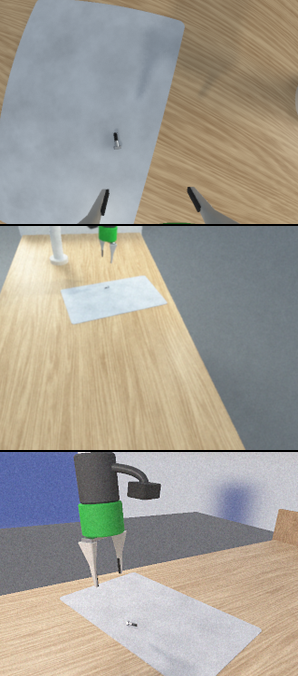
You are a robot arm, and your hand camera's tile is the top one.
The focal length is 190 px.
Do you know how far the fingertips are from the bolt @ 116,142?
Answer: 11.4 centimeters
